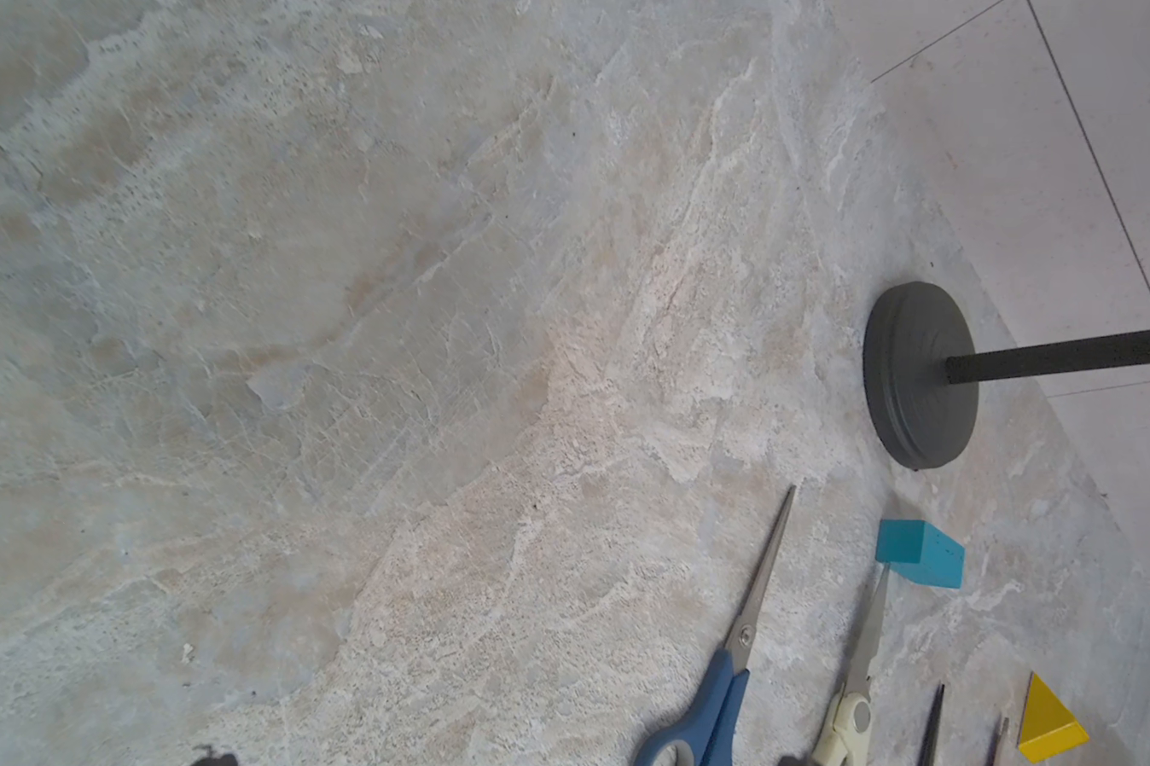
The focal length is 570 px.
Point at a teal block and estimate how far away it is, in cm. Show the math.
Position in the image: (916, 548)
Edge pixels: (876, 544), (964, 559)
Size in pixels = √((964 - 876)² + (559 - 544)²) = 89 px
True size ≈ 5.5 cm
Distance from the camera = focal length × true size / size in pixels = 570 × 5.5 / 89 = 35.2 cm
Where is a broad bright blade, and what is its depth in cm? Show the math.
Position in the image: (865, 652)
Edge pixels: (855, 692), (883, 566)
Size in pixels = √((883 - 855)² + (692 - 566)²) = 129 px
True size ≈ 7.0 cm
Distance from the camera = focal length × true size / size in pixels = 570 × 7.0 / 129 = 30.9 cm
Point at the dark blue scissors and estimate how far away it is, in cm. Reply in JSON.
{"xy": [699, 737], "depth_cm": 25.3}
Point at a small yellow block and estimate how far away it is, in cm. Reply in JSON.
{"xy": [1053, 730], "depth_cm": 41.7}
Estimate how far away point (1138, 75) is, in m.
0.32
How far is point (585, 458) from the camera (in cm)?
24.1
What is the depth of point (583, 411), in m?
0.24
